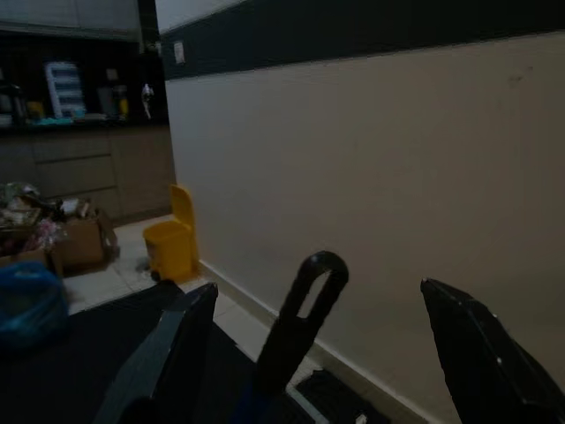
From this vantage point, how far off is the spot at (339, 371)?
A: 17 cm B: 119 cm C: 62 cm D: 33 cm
B
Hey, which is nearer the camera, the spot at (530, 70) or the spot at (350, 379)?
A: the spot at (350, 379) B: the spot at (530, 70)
B
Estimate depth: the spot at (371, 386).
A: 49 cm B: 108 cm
B
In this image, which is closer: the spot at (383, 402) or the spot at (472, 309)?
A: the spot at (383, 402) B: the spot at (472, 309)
B
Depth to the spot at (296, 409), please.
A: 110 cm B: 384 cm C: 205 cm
A
